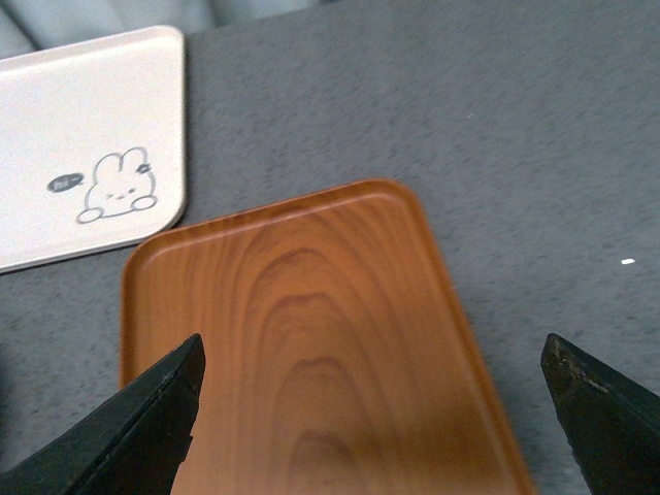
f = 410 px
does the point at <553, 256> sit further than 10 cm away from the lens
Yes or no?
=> yes
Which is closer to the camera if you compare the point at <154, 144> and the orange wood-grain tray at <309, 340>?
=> the orange wood-grain tray at <309, 340>
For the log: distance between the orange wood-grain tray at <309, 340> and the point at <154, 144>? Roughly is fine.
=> 23 cm
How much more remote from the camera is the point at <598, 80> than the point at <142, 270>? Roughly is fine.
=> 5 cm
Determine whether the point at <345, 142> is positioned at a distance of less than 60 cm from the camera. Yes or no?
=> yes
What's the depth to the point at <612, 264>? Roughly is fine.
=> 26 cm
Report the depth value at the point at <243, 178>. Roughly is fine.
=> 33 cm
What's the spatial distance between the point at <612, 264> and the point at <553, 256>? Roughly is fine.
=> 4 cm
